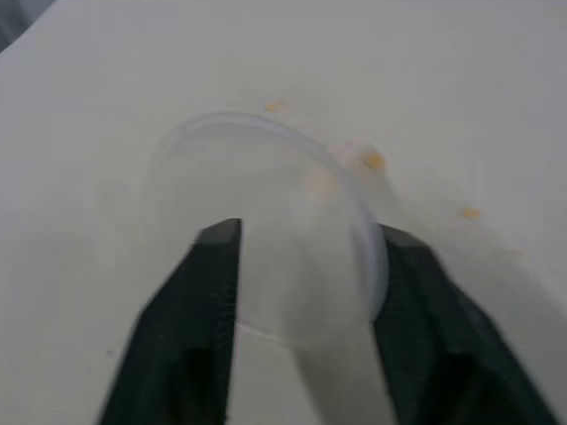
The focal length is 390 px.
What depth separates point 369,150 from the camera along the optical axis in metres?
0.138

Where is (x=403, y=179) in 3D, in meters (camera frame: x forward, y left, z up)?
(0.131, -0.041, 0.011)

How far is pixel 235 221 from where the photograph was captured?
0.317 feet

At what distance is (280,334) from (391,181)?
6.3cm

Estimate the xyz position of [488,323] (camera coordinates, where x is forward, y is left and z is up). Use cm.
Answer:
(6.7, -3.6, -1.9)

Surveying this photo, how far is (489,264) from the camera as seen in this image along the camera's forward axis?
0.109 meters

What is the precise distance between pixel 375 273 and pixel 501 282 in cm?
3.8

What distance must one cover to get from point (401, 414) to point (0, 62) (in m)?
0.272

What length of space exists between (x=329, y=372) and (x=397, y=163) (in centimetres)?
7.7

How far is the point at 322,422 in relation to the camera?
0.270ft

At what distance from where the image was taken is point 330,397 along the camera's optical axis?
86 millimetres

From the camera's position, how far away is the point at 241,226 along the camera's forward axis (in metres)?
0.098

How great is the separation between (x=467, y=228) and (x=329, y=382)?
0.064 meters

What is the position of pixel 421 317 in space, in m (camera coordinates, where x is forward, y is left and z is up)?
(0.070, -0.025, -0.019)

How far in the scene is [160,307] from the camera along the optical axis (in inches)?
2.73

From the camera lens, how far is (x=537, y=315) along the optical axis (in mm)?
98

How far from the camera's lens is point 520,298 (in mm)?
101
